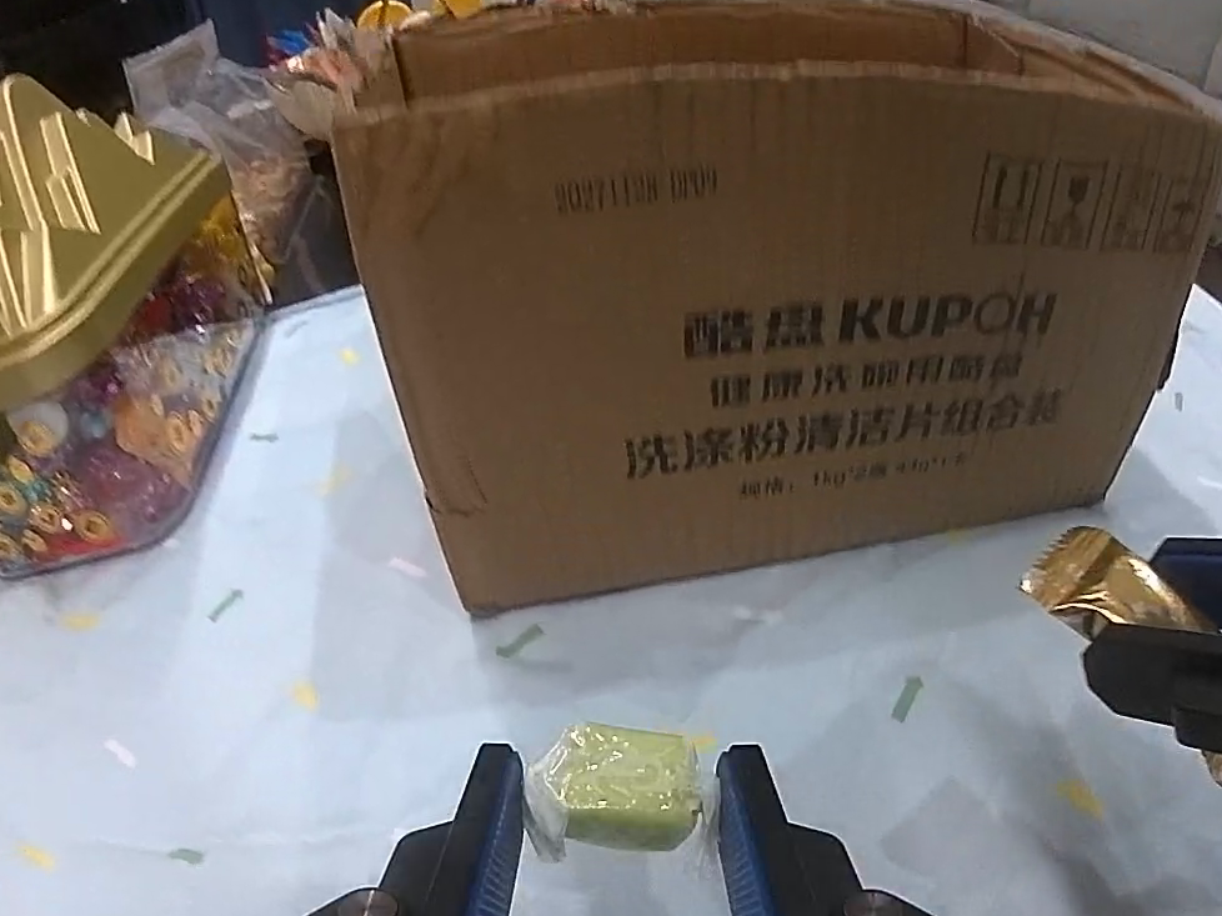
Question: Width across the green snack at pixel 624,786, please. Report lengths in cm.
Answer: 2.7 centimetres

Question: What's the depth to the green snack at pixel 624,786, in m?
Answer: 0.116 metres

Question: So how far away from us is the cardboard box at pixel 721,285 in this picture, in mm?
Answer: 159 millimetres

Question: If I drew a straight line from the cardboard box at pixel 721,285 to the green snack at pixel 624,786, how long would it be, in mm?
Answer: 107 millimetres

